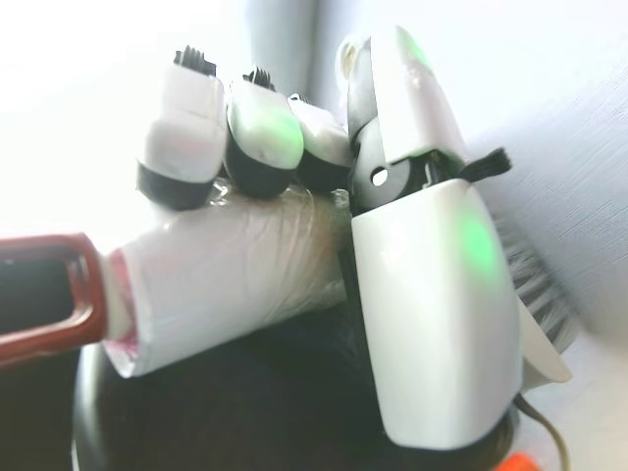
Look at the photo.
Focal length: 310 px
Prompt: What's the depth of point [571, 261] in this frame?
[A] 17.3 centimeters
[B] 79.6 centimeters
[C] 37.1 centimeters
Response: [A]

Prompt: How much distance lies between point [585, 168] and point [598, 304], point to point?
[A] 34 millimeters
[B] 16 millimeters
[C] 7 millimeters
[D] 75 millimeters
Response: [D]

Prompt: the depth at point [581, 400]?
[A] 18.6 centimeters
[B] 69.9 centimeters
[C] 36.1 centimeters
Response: [A]

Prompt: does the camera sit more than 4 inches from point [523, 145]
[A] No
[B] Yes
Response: [B]

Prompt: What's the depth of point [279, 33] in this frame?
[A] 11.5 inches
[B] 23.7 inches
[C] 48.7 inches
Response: [A]

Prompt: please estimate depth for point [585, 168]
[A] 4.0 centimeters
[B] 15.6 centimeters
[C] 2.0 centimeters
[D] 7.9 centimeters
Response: [B]

